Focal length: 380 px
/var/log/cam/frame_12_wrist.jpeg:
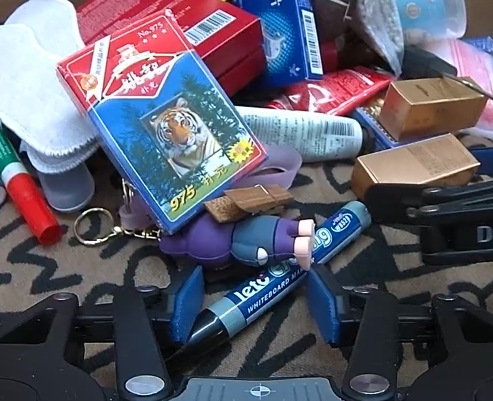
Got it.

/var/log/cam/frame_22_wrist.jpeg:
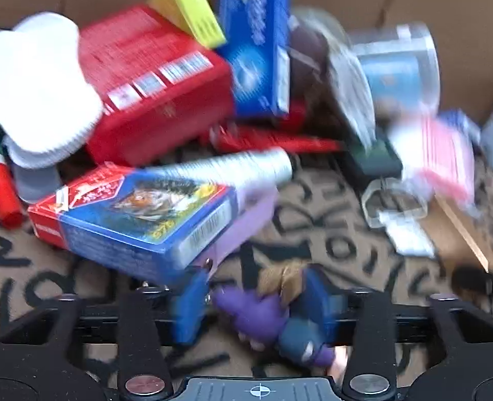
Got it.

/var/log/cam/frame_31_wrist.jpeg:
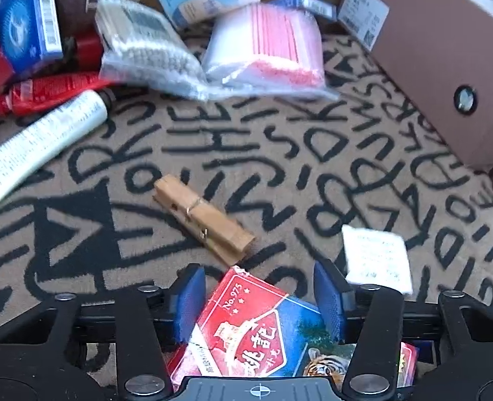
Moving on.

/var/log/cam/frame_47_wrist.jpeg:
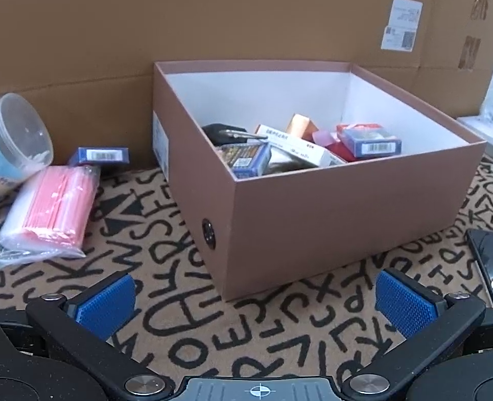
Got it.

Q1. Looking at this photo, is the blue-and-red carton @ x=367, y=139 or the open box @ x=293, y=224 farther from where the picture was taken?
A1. the blue-and-red carton

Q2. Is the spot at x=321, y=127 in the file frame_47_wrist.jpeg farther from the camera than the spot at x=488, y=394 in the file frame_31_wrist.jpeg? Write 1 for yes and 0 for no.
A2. 1

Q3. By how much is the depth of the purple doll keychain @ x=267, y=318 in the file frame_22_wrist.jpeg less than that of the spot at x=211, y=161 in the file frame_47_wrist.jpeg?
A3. 11.4cm

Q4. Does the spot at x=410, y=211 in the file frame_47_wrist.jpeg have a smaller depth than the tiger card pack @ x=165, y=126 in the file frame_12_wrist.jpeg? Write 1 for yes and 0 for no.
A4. 0

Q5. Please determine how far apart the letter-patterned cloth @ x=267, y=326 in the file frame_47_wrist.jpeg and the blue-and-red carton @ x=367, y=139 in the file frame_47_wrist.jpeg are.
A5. 24.8cm

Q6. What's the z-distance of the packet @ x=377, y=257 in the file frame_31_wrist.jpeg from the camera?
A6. 20.0cm

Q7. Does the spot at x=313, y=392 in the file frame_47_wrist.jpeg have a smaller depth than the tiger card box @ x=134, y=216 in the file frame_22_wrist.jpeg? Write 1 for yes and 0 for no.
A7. 1

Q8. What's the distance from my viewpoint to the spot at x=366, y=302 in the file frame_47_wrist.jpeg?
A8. 31.1cm

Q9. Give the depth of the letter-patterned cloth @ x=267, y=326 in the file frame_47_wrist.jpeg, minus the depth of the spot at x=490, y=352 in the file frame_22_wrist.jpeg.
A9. 22.4cm

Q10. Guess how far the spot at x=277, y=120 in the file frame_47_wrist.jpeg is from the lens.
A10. 53.5cm

